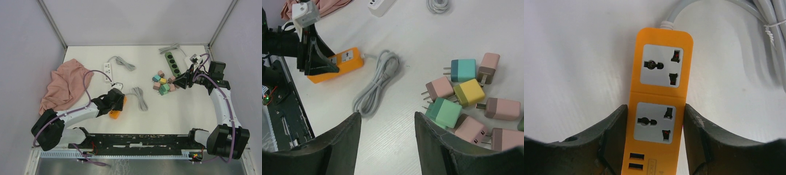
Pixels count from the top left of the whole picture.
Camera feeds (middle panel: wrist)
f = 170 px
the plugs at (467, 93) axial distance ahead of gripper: 4.7 inches
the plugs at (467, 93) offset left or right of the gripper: right: 5.7 inches
